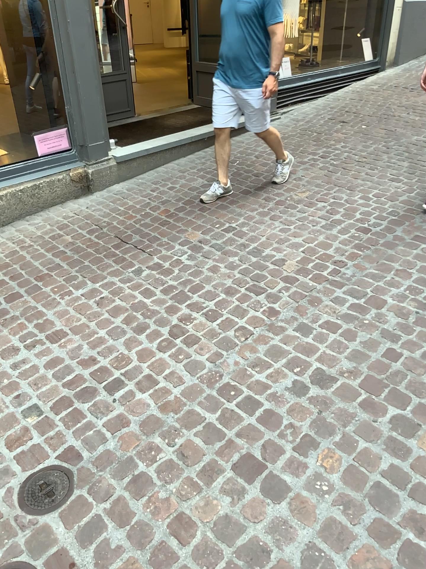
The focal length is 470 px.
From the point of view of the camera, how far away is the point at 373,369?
2094mm

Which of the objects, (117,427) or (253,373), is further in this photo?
(253,373)

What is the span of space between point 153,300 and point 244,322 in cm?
55

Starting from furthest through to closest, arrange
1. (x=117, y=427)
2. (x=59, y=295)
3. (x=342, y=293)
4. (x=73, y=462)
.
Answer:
(x=59, y=295), (x=342, y=293), (x=117, y=427), (x=73, y=462)

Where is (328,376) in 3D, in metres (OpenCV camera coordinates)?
(0.51, 0.40, 2.09)

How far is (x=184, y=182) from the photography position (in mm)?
4016

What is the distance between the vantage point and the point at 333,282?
267 centimetres

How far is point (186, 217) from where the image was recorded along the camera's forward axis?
348 centimetres

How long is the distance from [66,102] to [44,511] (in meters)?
3.00

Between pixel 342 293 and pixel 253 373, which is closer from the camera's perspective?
pixel 253 373

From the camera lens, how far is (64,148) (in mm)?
3801

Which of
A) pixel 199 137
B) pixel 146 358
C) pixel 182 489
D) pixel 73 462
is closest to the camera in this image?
pixel 182 489

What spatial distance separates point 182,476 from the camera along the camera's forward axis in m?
1.73

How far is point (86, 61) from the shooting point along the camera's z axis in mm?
3513

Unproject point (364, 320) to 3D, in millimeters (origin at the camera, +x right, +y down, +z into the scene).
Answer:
(761, 180, 2378)

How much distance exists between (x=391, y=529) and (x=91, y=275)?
2088 millimetres

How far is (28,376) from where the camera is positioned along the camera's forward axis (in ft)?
7.28

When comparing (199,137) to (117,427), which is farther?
(199,137)

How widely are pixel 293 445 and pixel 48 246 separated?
2216 mm

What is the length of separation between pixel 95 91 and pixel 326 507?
336 centimetres

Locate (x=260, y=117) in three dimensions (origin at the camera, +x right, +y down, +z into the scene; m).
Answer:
(0.35, -1.23, 3.47)

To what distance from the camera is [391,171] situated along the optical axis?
12.8 feet

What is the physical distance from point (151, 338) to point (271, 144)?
2.08 meters
